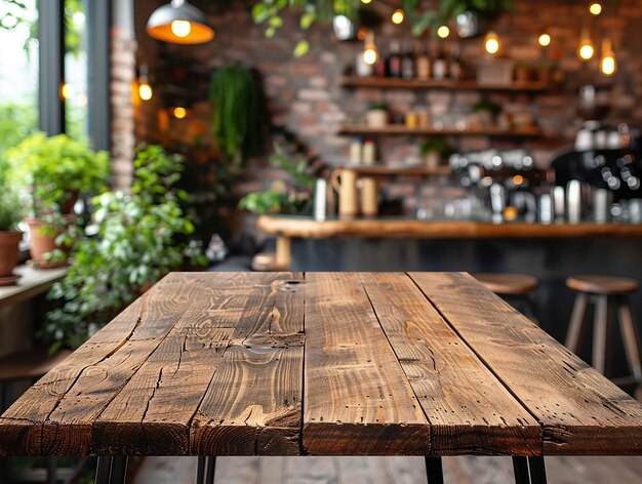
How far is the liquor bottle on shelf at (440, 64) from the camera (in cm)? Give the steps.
Opposite edges: (440, 45), (440, 79)
Real size ≈ 29.7 cm
Size in pixels = 79 − 45 = 34 px
Focal length ≈ 640 px
Distance = focal length × real size / size in pixels = 640 × 29.7 / 34 = 559.1 cm
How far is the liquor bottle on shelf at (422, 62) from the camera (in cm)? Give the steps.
Opposite edges: (423, 49), (423, 80)
Real size ≈ 26.9 cm
Size in pixels = 80 − 49 = 31 px
Distance = focal length × real size / size in pixels = 640 × 26.9 / 31 = 555.4 cm
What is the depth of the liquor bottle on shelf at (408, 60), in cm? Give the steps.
Opposite edges: (407, 46), (407, 79)
Real size ≈ 28.6 cm
Size in pixels = 79 − 46 = 33 px
Distance = focal length × real size / size in pixels = 640 × 28.6 / 33 = 554.7 cm
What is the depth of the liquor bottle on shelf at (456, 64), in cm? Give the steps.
Opposite edges: (455, 45), (455, 80)
Real size ≈ 30.3 cm
Size in pixels = 80 − 45 = 35 px
Distance = focal length × real size / size in pixels = 640 × 30.3 / 35 = 554.1 cm
